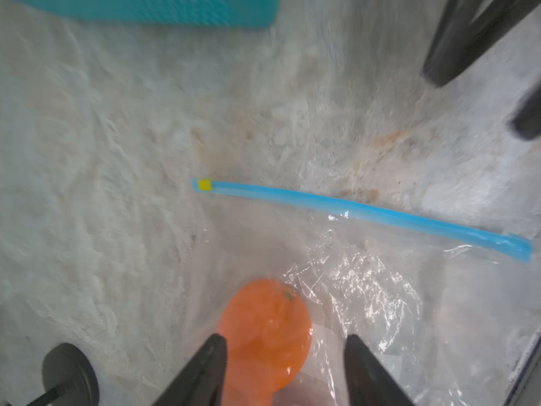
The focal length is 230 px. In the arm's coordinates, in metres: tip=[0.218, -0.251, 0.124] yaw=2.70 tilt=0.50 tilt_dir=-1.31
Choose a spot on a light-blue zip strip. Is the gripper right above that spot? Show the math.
Light-blue zip strip: at (514, 246)
Spot straight below the gripper: (327, 260)
Offset right in the picture ≈ 0.131 m
Offset up in the picture ≈ 0.022 m
Picture right, in the arm's axes = (cos(yaw), sin(yaw)) = (cos(2.70), sin(2.70)) = (-0.904, 0.427)
Picture up, in the arm's axes = (-sin(yaw), cos(yaw)) = (-0.427, -0.904)
Move = offset right × picture right + offset up × picture up = 0.131 × (-0.904, 0.427) + 0.022 × (-0.427, -0.904) = (-0.128, 0.036) m
Goal = tip + move = (0.218, -0.251) + (-0.128, 0.036) = (0.090, -0.215) m
Length of the move = √((-0.128)² + 0.036²) = 0.133 m
Lined up (within 0.02 m)? 0.133 ≥ 0.02, so no
